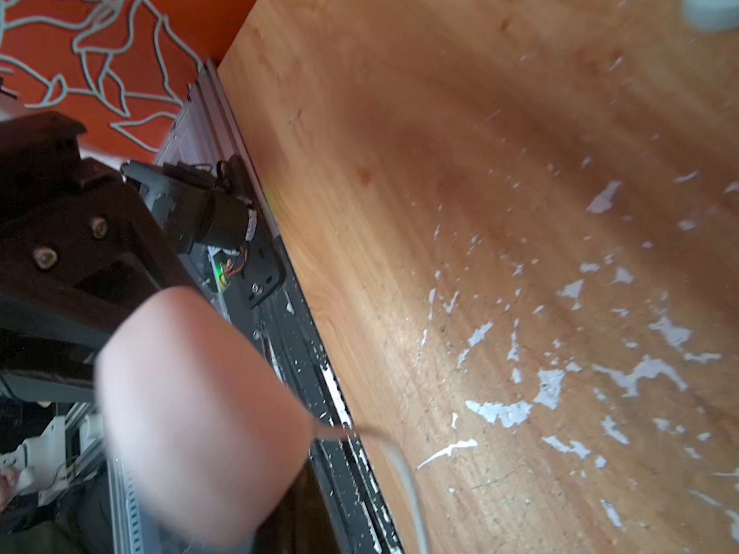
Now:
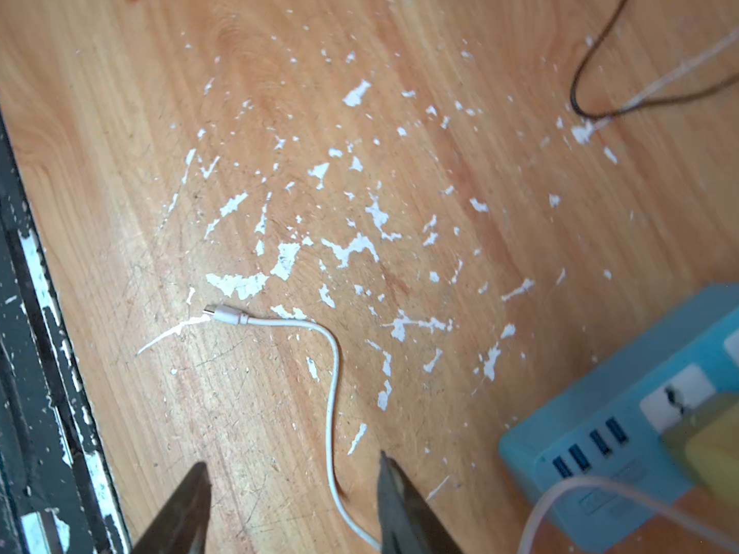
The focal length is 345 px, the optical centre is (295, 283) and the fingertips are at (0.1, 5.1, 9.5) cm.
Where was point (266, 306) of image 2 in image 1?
[536, 437]
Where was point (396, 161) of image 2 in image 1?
[687, 263]
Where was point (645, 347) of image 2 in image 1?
out of view
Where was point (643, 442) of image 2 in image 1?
out of view
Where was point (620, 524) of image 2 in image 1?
out of view
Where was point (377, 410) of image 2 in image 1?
out of view
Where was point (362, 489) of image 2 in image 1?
out of view
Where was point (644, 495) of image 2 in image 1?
out of view
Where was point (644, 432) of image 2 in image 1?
out of view
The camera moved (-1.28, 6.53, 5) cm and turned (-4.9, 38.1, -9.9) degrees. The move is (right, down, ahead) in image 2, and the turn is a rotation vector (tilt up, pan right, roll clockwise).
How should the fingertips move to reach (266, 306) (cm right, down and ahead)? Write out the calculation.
Match in image 1: (536, 437)
Lens distortion: small, but non-square pixels can throw off triangulation
Depth by eye ≈ 21.5 cm
Right of the camera = (x - centre x) · depth / focal length = (266 - 295) · 21.5 / 345 = -1.8 cm
Down from the camera = (y - centre y) · depth / focal length = (306 - 283) · 21.5 / 345 = 1.4 cm
Offset = (right, down, depth) - fingertips = (-1.8, 1.4, 21.5) - (0.1, 5.1, 9.5) = (-1.9, -3.7, 12.0) cm
Would closing now pinch that exact spot? no
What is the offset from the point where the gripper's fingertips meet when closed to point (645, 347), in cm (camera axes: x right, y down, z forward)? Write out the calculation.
Match in image 1: out of view, so can't triangulate
Depth by eye ≈ 18.4 cm
Right of the camera ≈ 18.8 cm
Down from the camera ≈ 3.2 cm
Offset = (right, down, depth) - fingertips = (18.8, 3.2, 18.4) - (0.1, 5.1, 9.5) = (18.7, -1.9, 8.9) cm
Would closing now pinch that exact spot? no
